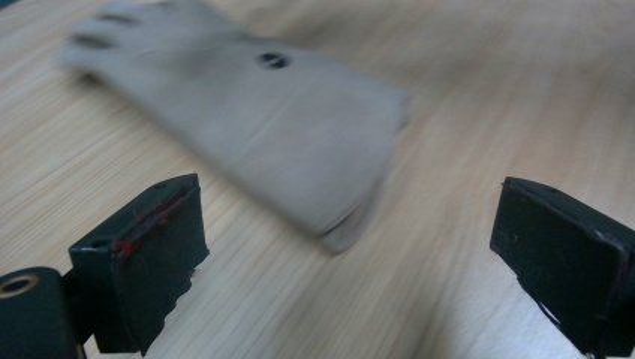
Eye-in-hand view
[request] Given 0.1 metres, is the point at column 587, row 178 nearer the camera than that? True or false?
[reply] False
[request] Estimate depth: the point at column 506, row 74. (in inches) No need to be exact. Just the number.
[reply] 7
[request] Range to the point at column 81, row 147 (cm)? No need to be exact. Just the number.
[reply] 19
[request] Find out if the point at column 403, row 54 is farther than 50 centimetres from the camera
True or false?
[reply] False
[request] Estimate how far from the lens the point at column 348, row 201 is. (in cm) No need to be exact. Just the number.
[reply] 14
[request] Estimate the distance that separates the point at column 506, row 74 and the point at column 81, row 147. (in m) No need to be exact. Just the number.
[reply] 0.26
